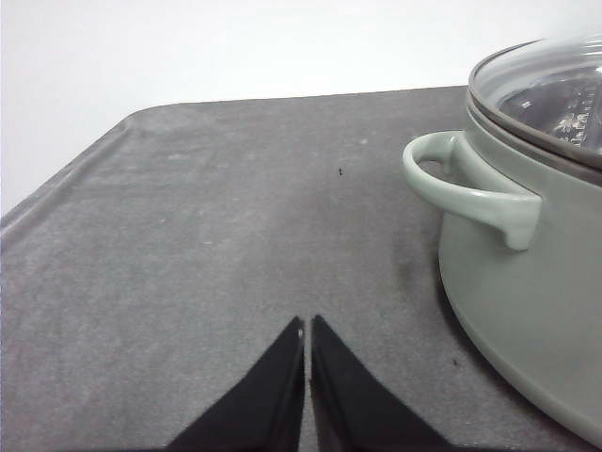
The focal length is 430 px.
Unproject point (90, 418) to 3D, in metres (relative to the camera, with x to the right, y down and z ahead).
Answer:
(-0.126, 0.109, 0.243)

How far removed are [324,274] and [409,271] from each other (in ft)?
0.215

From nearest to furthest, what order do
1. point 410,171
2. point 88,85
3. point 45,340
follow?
point 410,171 < point 45,340 < point 88,85

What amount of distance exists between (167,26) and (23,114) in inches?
12.40

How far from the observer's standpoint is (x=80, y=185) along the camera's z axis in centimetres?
49.8

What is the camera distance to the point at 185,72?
70.6cm

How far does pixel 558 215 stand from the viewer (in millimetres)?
158

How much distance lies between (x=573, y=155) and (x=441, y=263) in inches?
5.41

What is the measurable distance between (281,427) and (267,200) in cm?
36.6

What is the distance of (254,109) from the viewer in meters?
0.692

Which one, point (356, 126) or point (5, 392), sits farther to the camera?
point (356, 126)

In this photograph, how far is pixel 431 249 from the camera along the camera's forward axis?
34.7 centimetres

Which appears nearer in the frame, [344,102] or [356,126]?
[356,126]

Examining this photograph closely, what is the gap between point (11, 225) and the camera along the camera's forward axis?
1.386 feet

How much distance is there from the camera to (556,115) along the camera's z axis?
28.6 centimetres

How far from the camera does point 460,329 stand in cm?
27.6

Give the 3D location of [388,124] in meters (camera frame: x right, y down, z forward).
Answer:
(0.104, -0.138, 0.588)

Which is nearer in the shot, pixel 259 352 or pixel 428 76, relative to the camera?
pixel 259 352

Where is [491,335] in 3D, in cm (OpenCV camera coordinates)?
(8.9, 5.5, 21.3)

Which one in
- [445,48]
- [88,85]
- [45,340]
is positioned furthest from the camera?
[88,85]

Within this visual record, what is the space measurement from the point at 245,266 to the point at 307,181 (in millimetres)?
151

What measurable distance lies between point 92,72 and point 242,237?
52.1 cm

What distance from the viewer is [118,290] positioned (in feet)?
1.095
